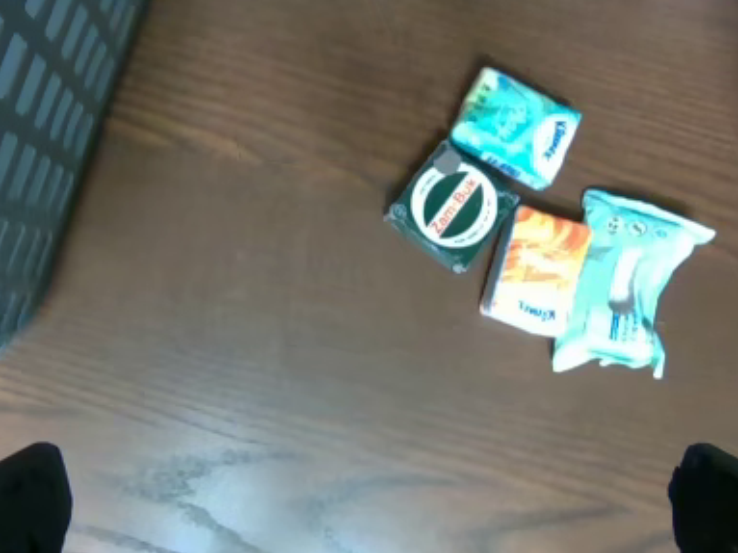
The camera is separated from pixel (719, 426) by 43.5 centimeters.
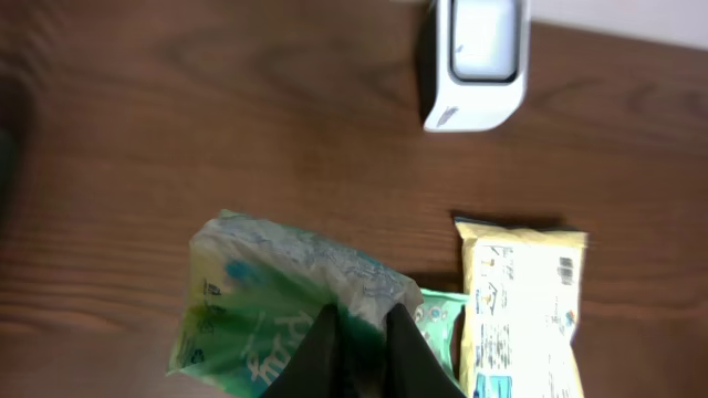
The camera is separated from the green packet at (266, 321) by 10.7 centimeters.
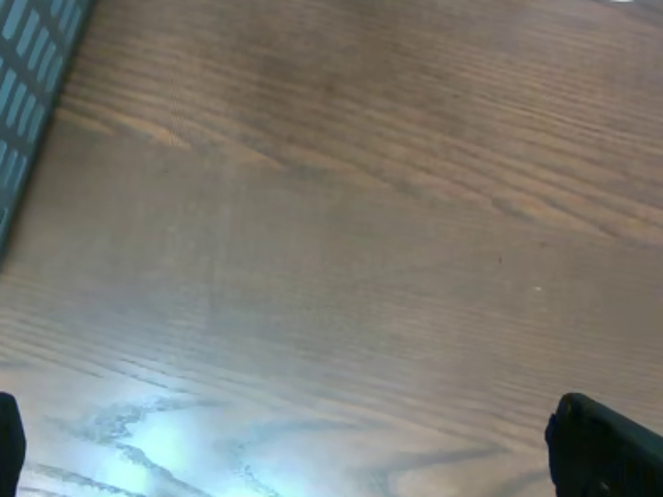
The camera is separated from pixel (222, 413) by 40.6 centimeters.
